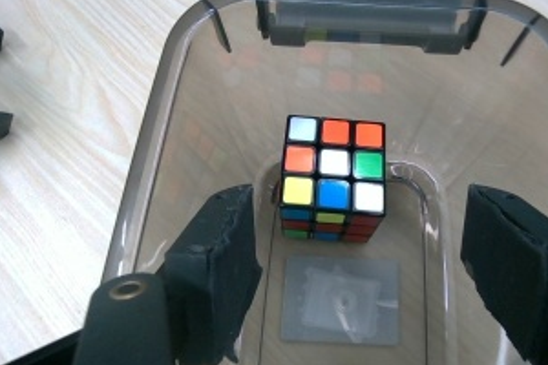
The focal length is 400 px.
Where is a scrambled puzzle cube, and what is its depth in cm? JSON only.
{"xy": [331, 190], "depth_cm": 20.6}
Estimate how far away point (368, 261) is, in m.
0.253
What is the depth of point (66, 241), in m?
0.261
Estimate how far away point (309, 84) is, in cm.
21.9
